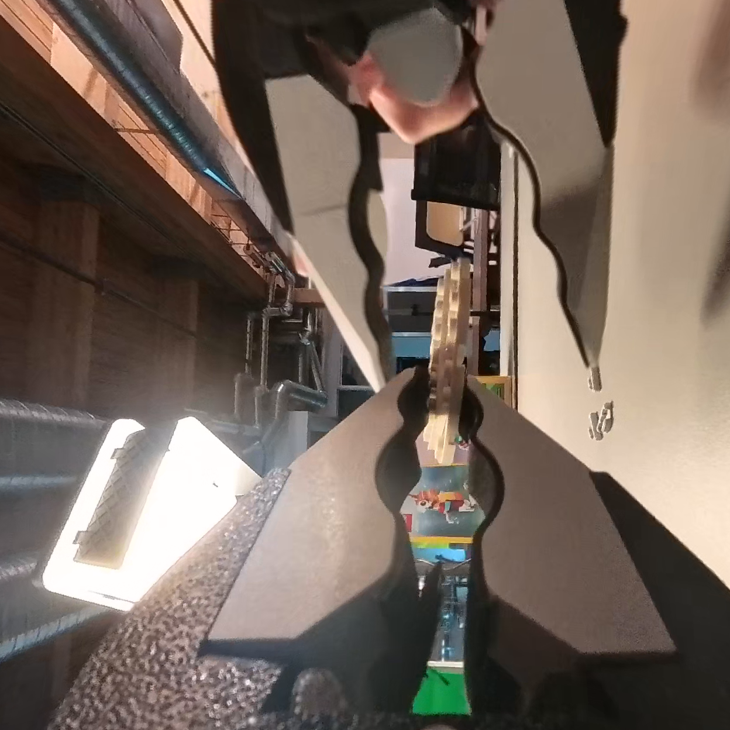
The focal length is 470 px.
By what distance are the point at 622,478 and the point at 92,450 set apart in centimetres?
322.6

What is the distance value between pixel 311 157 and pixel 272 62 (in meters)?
0.024

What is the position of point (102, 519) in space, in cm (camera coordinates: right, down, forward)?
(-27.7, 17.4, 54.0)

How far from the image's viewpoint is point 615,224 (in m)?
0.206

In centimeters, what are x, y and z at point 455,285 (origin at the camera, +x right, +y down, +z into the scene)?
(2.6, -2.0, 13.0)

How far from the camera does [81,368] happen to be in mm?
3290

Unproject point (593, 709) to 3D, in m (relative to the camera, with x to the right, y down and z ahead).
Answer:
(0.029, 0.044, 0.051)

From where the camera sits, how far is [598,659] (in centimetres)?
5.4

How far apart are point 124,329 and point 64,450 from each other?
63.26 inches

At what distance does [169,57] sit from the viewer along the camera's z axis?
345.6 centimetres

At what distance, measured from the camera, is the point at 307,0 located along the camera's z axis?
0.439ft

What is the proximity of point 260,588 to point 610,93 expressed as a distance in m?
0.138

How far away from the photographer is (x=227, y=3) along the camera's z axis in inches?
5.66

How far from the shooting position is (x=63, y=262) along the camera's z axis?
3.416m

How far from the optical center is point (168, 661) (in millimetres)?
62

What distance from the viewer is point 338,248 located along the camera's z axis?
0.506 feet
